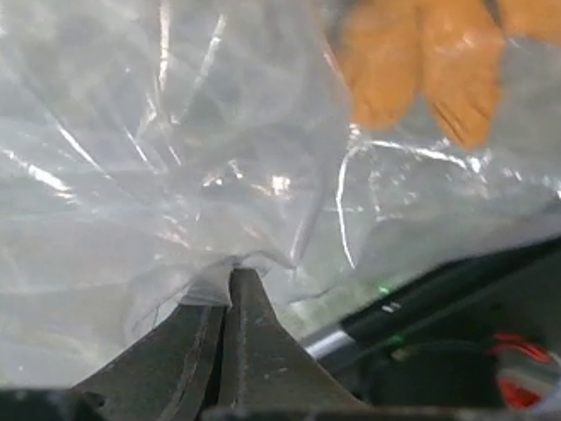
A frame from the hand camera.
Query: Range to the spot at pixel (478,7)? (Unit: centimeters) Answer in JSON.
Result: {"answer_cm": 19.8}
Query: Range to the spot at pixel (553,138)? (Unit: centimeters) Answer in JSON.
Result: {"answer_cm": 23.8}
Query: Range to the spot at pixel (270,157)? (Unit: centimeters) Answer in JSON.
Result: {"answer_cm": 23.4}
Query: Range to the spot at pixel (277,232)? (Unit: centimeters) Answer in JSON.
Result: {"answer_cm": 26.0}
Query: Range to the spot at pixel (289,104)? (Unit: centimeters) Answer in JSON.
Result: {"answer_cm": 22.0}
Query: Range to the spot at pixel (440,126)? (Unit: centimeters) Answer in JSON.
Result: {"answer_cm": 23.0}
